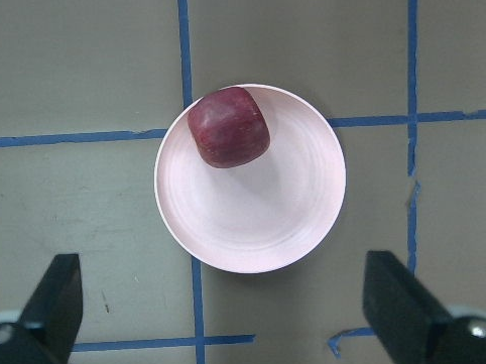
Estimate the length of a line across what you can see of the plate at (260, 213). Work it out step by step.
Actual span: about 19.8 cm
Edge pixels: (160, 212), (340, 147)
Span in the image = sqrt((340 - 160)^2 + (212 - 147)^2) = 191 px
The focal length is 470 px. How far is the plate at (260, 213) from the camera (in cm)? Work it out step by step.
Distance from the camera = focal length * actual span / span in the image = 470 * 19.8 / 191 = 48.7 cm
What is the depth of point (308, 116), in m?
0.486
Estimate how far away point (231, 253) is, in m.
0.509
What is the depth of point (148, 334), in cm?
53.5
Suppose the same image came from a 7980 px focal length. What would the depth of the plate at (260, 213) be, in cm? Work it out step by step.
Distance from the camera = focal length * actual span / span in the image = 7980 * 19.8 / 191 = 827.2 cm
